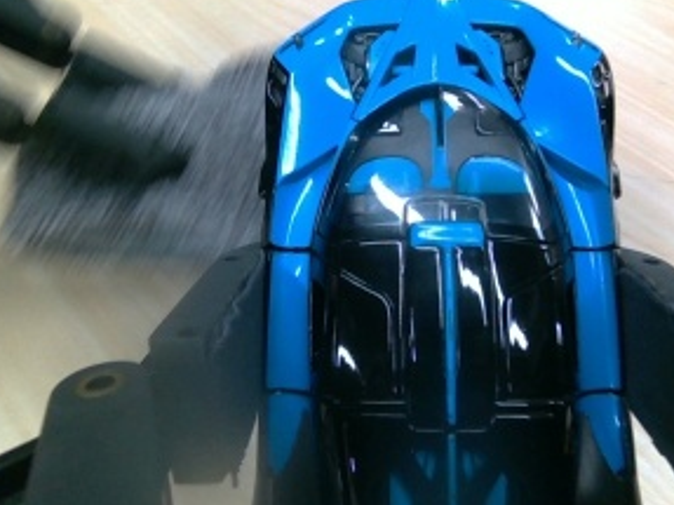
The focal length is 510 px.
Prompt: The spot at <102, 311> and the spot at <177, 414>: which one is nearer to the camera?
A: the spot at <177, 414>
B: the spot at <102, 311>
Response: A

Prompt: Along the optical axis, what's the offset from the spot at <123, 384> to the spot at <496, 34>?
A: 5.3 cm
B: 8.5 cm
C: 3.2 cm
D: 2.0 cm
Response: C

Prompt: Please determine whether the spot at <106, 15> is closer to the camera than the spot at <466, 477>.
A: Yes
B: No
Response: B

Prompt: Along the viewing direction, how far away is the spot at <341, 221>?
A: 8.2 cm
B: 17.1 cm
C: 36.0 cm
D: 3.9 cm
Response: A

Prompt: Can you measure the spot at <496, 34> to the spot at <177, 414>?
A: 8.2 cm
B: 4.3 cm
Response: A

